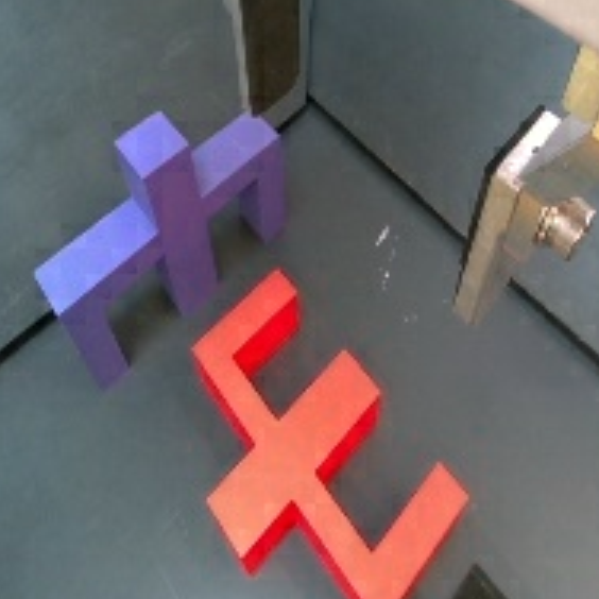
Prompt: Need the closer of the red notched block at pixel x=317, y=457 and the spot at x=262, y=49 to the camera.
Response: spot at x=262, y=49

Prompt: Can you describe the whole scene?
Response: Two chunky, branching blocks rest on a dark grey surface near a corner where grey panels meet. A purple one stands on its legs, and a red-orange one lies flat in front of it. A metal part with a round knob-like fitting juts in from the right.

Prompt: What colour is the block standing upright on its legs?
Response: The upright block is purple.

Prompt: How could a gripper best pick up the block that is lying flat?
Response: Pinch the sides of its thick middle bar, then lift straight up.

